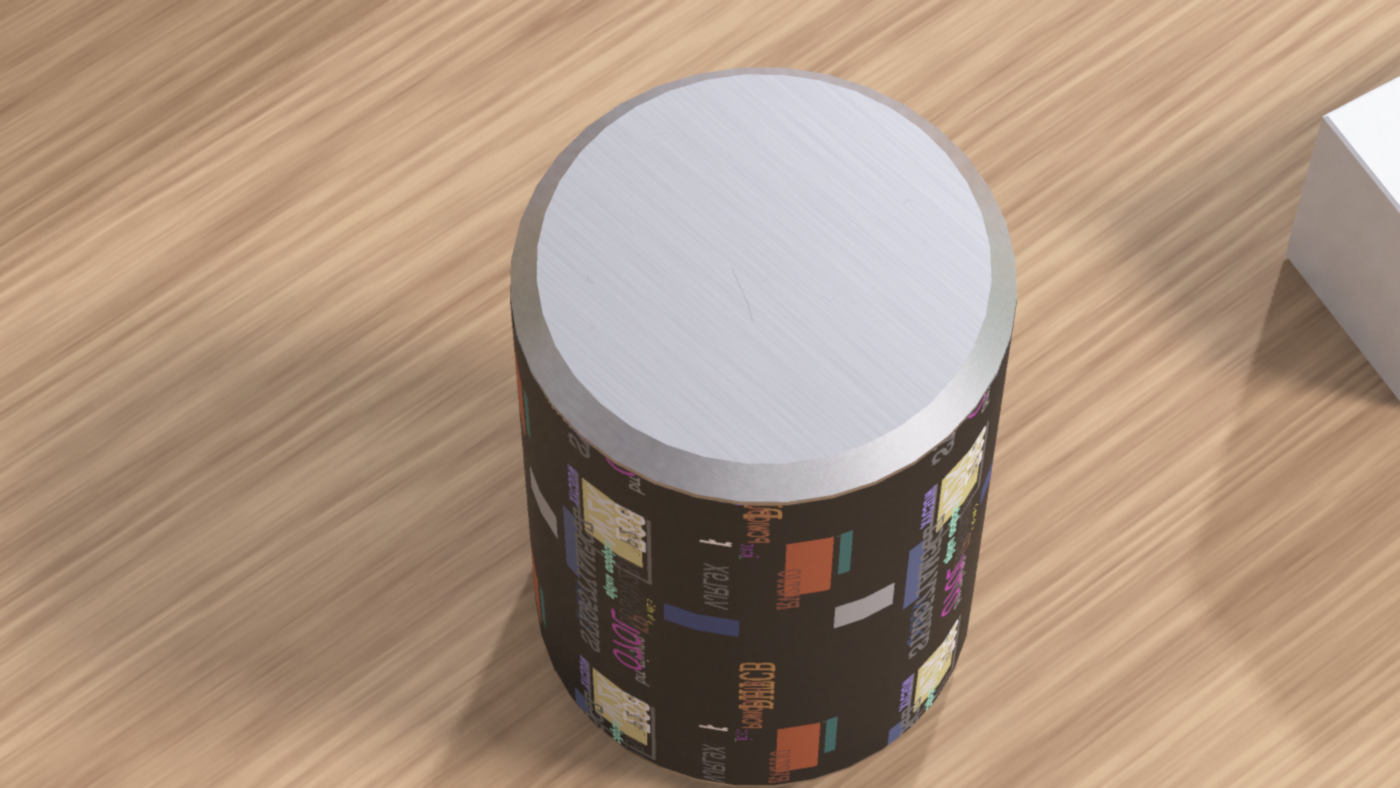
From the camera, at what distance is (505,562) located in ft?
2.090

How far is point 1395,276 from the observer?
2.069 feet

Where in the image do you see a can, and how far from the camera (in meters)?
(759, 418), 0.525 meters

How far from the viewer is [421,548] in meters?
0.638

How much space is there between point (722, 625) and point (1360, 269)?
14.9 cm

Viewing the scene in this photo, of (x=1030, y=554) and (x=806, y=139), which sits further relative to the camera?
(x=1030, y=554)

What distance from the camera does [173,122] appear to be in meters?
0.681

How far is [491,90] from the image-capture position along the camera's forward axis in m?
0.684

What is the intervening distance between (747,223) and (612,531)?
0.050 meters

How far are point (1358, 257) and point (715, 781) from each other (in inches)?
5.68

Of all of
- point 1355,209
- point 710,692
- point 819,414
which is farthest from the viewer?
point 1355,209

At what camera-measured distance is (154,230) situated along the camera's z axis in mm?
670

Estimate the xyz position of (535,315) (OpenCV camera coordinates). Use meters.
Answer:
(-0.024, -0.011, 0.535)

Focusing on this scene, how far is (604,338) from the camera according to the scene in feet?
1.744

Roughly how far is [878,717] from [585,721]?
53mm

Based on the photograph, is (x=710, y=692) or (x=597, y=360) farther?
(x=710, y=692)

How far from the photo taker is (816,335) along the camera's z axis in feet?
1.745

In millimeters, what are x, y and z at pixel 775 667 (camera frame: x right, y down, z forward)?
(12, 42, 571)
